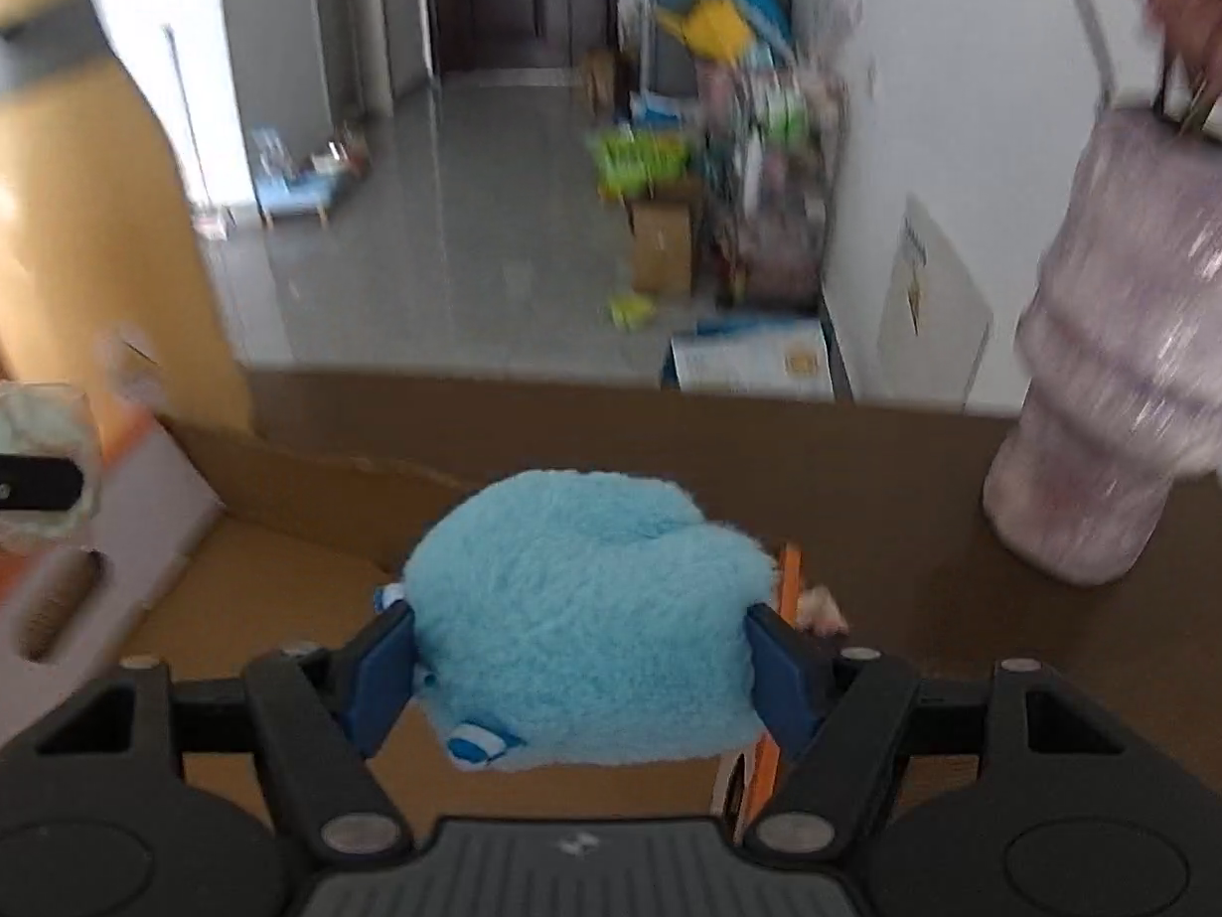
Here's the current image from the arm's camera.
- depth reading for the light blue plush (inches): 5
